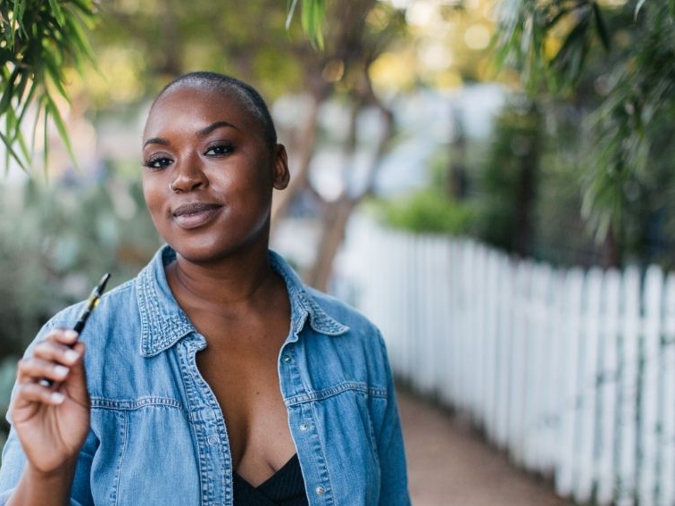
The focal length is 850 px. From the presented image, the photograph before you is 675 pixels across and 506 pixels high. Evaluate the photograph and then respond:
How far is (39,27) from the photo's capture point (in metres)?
2.29

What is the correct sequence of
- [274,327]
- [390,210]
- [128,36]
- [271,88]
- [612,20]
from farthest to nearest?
[390,210] → [271,88] → [128,36] → [612,20] → [274,327]

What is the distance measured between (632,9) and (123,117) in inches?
466

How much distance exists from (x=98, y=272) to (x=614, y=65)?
4.13 meters

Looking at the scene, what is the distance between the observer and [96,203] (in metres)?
6.13

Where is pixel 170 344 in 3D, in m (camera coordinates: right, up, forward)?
(-0.38, -0.21, 1.91)

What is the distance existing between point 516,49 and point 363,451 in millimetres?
1726

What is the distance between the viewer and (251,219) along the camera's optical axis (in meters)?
1.98

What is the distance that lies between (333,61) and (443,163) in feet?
27.2

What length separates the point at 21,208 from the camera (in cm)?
614

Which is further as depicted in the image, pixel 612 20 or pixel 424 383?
pixel 424 383

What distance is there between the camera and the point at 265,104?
217 cm

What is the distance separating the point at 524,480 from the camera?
597 cm

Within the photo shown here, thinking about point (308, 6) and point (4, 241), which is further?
point (4, 241)

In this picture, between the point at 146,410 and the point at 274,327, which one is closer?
the point at 146,410

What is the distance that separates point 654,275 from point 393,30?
10.0ft

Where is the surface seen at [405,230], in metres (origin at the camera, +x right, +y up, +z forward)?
(0.83, 0.27, 10.38)

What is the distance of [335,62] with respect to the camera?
6.84 metres

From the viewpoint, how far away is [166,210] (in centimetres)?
192

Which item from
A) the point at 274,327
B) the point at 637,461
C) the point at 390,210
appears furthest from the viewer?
the point at 390,210

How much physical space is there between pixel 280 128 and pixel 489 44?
5.49m

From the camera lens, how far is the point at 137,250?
5.96 metres

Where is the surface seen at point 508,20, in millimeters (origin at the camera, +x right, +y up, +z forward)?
(566, 773, 2869)
